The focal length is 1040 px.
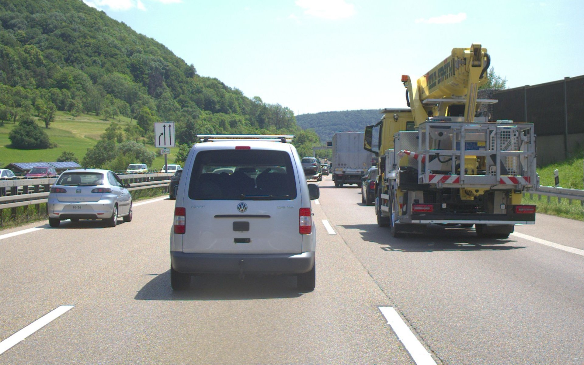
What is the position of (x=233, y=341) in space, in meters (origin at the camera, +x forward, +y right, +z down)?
(8.91, -0.48, 1.38)

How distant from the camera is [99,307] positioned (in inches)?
437

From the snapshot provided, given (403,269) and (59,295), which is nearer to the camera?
(59,295)

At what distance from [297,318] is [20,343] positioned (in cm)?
275

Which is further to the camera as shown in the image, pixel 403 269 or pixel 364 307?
pixel 403 269

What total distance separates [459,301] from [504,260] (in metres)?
5.17

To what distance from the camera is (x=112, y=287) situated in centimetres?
1290

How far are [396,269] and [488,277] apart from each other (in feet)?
5.04

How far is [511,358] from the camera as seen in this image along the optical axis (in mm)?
8143

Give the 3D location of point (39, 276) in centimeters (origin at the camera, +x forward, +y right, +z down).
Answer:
(1412, -339, 131)

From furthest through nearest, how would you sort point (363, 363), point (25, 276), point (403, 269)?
point (403, 269), point (25, 276), point (363, 363)

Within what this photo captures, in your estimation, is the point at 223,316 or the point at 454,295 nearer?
the point at 223,316

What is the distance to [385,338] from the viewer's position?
358 inches

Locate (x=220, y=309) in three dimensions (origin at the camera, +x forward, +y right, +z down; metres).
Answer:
(11.04, -0.74, 1.38)

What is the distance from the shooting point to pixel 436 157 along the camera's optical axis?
64.7 ft

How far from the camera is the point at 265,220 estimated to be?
11.6 metres

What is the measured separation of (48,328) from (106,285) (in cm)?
351

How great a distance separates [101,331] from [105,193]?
1554cm

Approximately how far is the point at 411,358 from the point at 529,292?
15.3 feet

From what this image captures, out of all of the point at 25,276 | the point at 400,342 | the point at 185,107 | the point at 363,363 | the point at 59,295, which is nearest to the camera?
the point at 363,363

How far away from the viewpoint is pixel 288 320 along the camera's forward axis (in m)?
10.3

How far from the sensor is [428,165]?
21161mm

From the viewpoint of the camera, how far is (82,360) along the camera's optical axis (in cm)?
808
